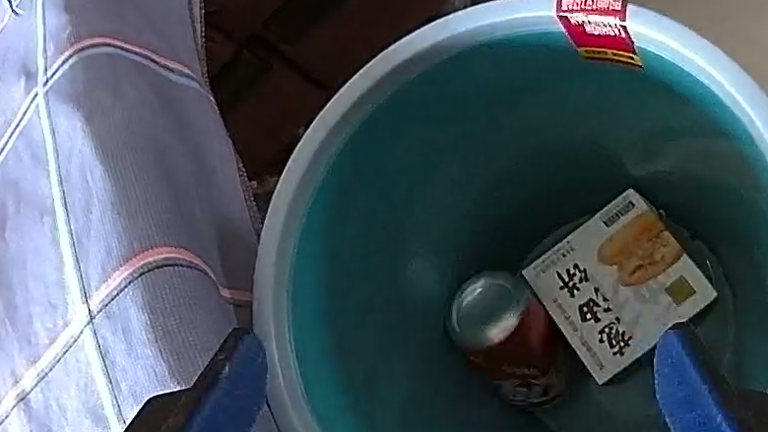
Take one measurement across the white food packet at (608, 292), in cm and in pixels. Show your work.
Physical span ≈ 9.6 cm
Opposite edges: (559, 329), (679, 241)
Span in pixels = √((679 − 559)² + (329 − 241)²) = 149 px
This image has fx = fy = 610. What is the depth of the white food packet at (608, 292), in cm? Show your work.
Distance from the camera = focal length × physical span ÷ span in pixels = 610 × 9.6 ÷ 149 = 39.3 cm
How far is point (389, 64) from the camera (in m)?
0.271
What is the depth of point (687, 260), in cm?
36.4
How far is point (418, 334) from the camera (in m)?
0.351
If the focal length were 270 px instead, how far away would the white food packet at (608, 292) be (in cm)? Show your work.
Distance from the camera = focal length × physical span ÷ span in pixels = 270 × 9.6 ÷ 149 = 17.4 cm
